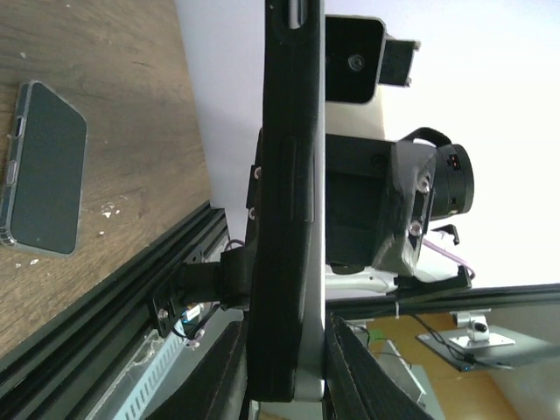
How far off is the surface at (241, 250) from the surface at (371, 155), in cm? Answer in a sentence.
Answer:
A straight line from the surface at (371, 155) to the surface at (241, 250) would be 35.1 cm long.
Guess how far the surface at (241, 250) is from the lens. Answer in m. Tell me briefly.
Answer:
The surface at (241, 250) is at a depth of 0.505 m.
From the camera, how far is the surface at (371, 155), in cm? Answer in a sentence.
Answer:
The camera is separated from the surface at (371, 155) by 18.2 cm.
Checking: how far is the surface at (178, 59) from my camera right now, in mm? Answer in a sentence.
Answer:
The estimated depth of the surface at (178, 59) from the camera is 662 mm.
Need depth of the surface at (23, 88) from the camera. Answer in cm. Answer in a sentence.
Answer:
The surface at (23, 88) lies at roughly 29.0 cm from the camera.
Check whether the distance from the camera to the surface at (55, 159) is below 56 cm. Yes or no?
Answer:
Yes.
